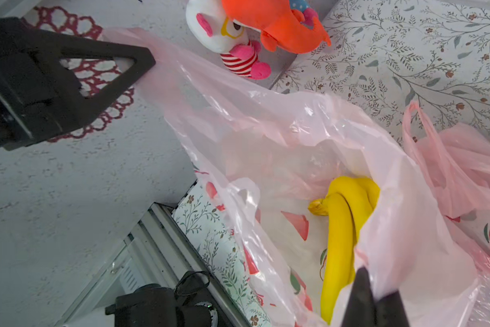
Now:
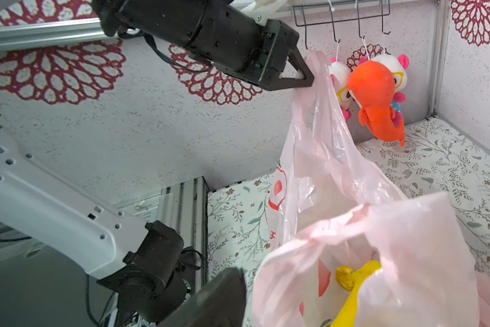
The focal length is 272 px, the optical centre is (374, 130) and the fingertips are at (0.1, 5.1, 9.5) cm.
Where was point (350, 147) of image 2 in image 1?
[261, 94]
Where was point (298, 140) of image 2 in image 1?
[194, 130]
